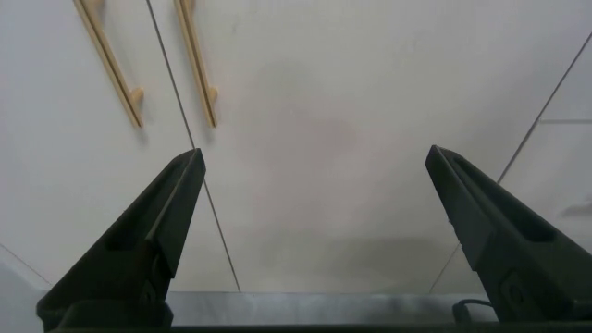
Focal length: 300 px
what depth is the spot at pixel column 353, row 302 at
Roughly is fine. Tell me briefly.
The camera is 74 centimetres from the spot at pixel column 353, row 302.
Of the spot at pixel column 216, row 38 and the spot at pixel column 384, row 271, which one is farther from the camera? Tell me briefly.
It's the spot at pixel column 384, row 271.
Of the spot at pixel column 247, row 74 and the spot at pixel column 343, row 260, which one is farther from the camera? Tell me briefly.
It would be the spot at pixel column 343, row 260.
Depth reading at the spot at pixel column 191, row 265? Roughly is fine. Tell me briefly.
55 centimetres from the camera.
